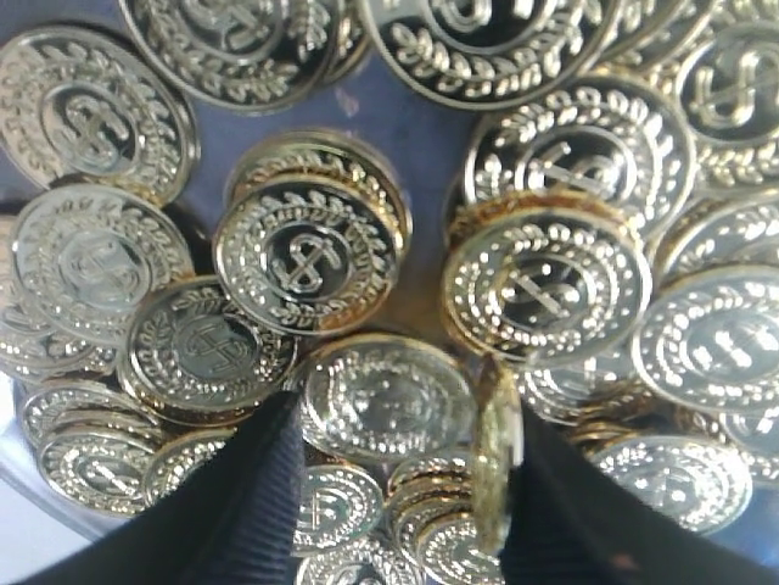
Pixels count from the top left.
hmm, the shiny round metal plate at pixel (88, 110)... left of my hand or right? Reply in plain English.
To reach the shiny round metal plate at pixel (88, 110), the hand has to go left.
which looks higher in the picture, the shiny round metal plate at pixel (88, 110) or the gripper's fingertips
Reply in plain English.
The shiny round metal plate at pixel (88, 110) is higher in the picture.
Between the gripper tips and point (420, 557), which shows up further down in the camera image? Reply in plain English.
In the camera image, point (420, 557) appears further down.
